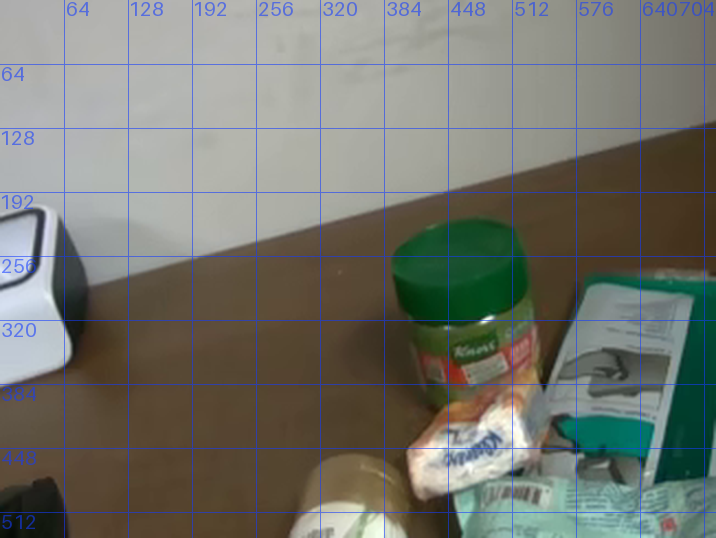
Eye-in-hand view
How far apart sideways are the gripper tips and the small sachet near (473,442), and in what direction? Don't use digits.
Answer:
right: three centimetres
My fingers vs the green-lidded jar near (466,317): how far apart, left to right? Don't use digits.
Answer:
right: three centimetres
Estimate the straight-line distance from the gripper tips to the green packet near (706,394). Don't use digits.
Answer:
twenty-seven centimetres
